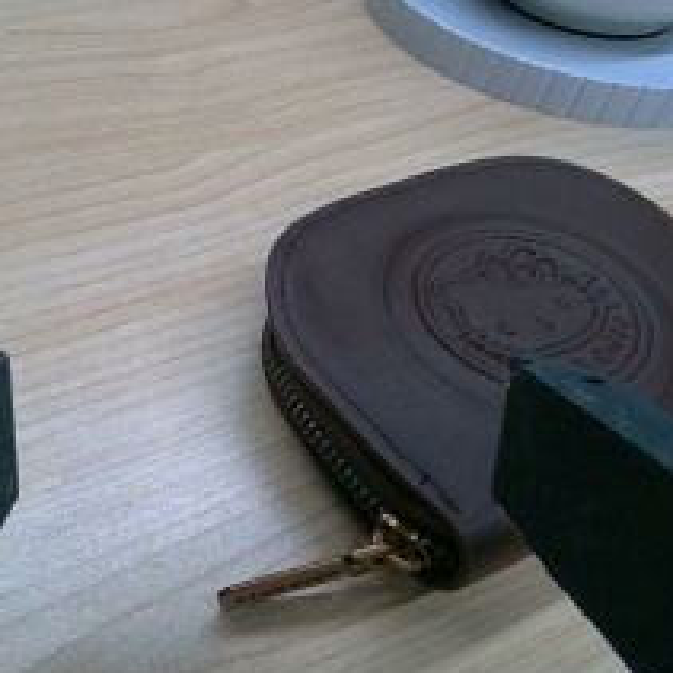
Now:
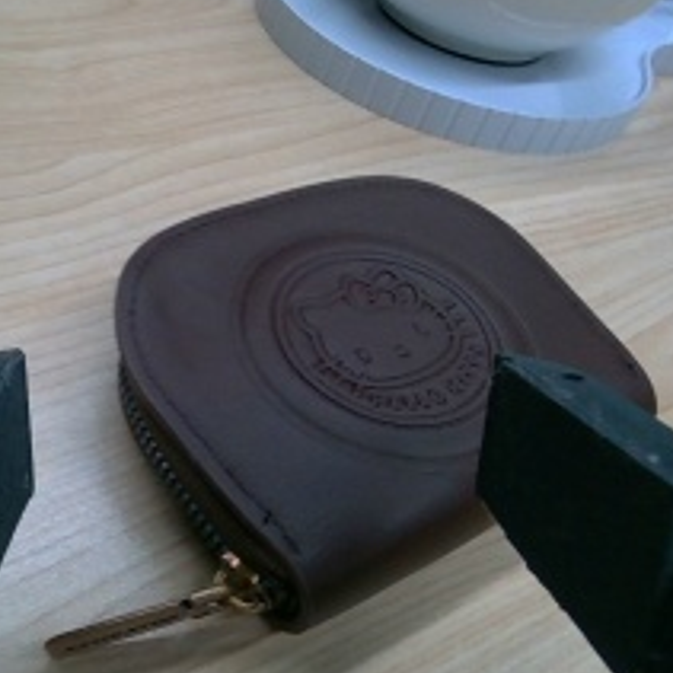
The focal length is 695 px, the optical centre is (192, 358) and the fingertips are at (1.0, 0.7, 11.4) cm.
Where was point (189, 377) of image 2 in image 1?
[340, 351]
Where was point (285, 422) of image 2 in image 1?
[435, 391]
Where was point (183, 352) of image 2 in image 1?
[332, 328]
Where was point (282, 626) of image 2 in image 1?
[437, 585]
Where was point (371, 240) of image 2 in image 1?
[507, 219]
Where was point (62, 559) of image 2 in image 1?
[223, 521]
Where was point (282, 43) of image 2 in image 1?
[393, 33]
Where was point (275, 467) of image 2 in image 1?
[429, 432]
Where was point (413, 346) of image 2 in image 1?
[556, 318]
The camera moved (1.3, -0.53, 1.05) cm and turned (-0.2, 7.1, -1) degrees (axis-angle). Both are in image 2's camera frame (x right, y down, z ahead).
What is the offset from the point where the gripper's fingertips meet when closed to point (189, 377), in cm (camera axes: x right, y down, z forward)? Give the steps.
Same point in image 1: (340, 351)
Lens distortion: small
With the camera's turn undone = (340, 351) rotated by (0.2, -7.1, 1) degrees = (252, 351)
Disparity in x = 252 - 189 = 63 px
Pixels from centre = 252 - 192 = 60 px
Depth = (focal length × move right - pixels from centre × move ahead) / disparity = (695 × 1.3 - 60 × 1.05) / 63 = (903.5 - 63) / 63 = 840.5 / 63 = 13.3 cm
Right of the camera = (x - centre x) × depth / focal length = (189 - 192) × 13.3 / 695 = -0.1 cm
Down from the camera = (y - centre y) × depth / focal length = (377 - 358) × 13.3 / 695 = 0.4 cm
Offset = (right, down, depth) - fingertips = (-0.1, 0.4, 13.3) - (1.0, 0.7, 11.4) = (-1.1, -0.3, 1.9) cm
Between the fingers? no
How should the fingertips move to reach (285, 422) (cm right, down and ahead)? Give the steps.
Same point in image 1: (435, 391)
Lens distortion: small
With the camera's turn undone = (435, 391) rotated by (0.2, -7.1, 1) degrees = (341, 391)
Disparity in x = 341 - 285 = 56 px
Pixels from centre = 341 - 192 = 149 px
Depth = (focal length × move right - pixels from centre × move ahead) / disparity = (695 × 1.3 - 149 × 1.05) / 56 = (903.5 - 156.45) / 56 = 747.05 / 56 = 13.3 cm
Right of the camera = (x - centre x) × depth / focal length = (285 - 192) × 13.3 / 695 = 1.8 cm
Down from the camera = (y - centre y) × depth / focal length = (422 - 358) × 13.3 / 695 = 1.2 cm
Offset = (right, down, depth) - fingertips = (1.8, 1.2, 13.3) - (1.0, 0.7, 11.4) = (0.8, 0.5, 1.9) cm
Between the fingers? no
